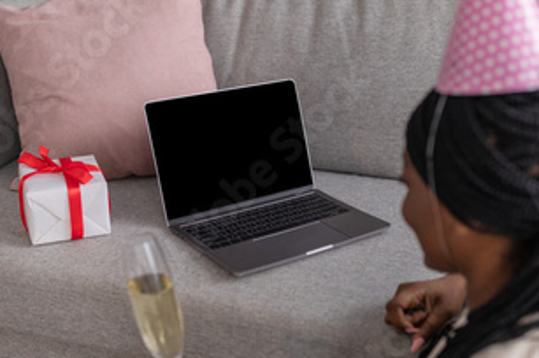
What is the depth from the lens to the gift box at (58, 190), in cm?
154.2
